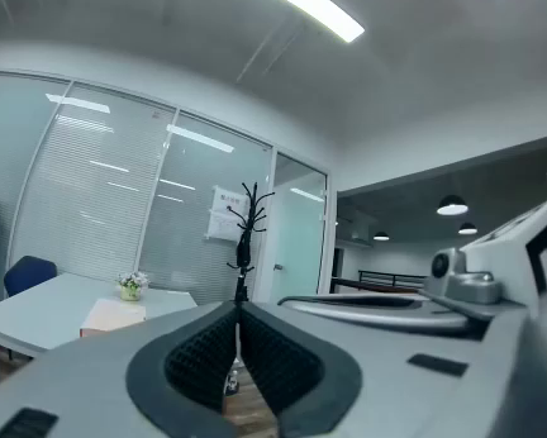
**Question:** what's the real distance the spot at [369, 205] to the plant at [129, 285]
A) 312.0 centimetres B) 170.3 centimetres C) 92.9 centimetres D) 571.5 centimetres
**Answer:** D) 571.5 centimetres

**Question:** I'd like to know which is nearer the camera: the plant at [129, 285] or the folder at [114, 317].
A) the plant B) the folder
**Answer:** B) the folder

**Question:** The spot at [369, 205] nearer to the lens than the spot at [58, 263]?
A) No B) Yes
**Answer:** A) No

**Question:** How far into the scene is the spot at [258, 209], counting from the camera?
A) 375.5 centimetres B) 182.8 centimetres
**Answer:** B) 182.8 centimetres

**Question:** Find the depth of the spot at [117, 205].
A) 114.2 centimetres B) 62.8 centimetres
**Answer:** A) 114.2 centimetres

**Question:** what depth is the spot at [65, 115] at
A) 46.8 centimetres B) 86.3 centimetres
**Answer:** B) 86.3 centimetres

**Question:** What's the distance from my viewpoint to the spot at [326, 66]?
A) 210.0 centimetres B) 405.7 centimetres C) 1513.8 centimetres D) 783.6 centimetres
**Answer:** A) 210.0 centimetres

